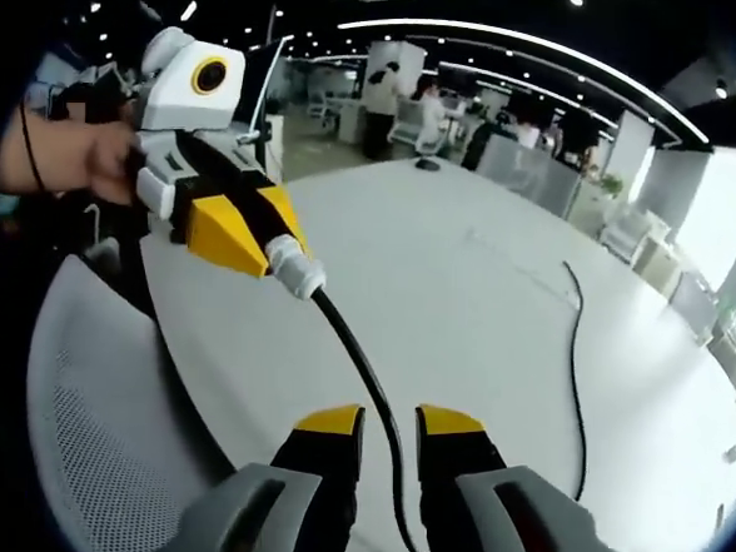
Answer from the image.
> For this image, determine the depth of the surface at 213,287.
13.6 inches.
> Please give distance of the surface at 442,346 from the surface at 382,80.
136.2 inches.
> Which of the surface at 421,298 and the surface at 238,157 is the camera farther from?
The surface at 421,298.
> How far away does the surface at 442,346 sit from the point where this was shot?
12.8 inches.
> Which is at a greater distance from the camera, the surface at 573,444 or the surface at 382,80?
The surface at 382,80.
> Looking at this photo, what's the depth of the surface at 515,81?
135.7 inches.
